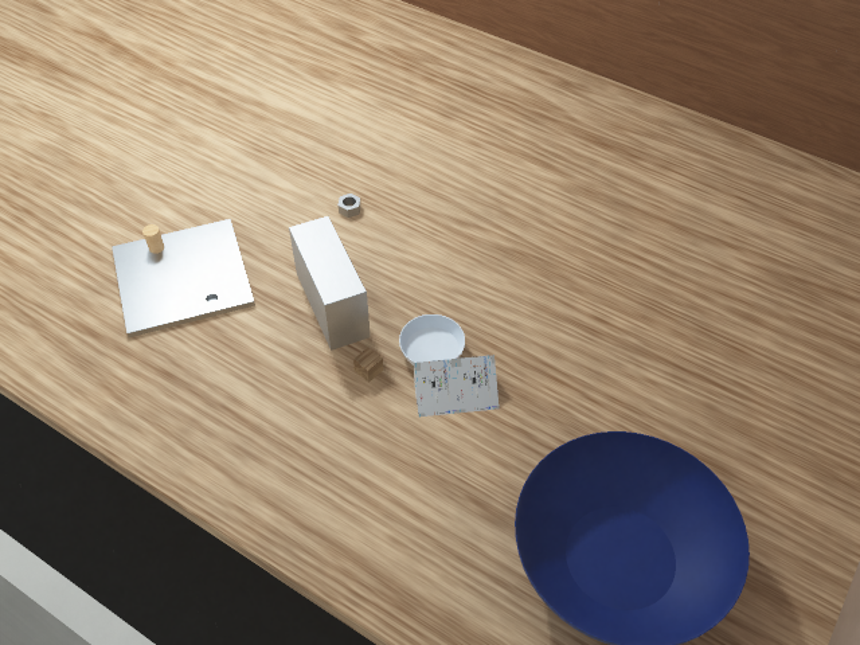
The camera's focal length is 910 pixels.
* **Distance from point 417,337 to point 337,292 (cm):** 14
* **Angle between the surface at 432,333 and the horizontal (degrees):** 2
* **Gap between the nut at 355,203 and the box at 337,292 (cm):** 9
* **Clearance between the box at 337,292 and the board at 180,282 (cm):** 7
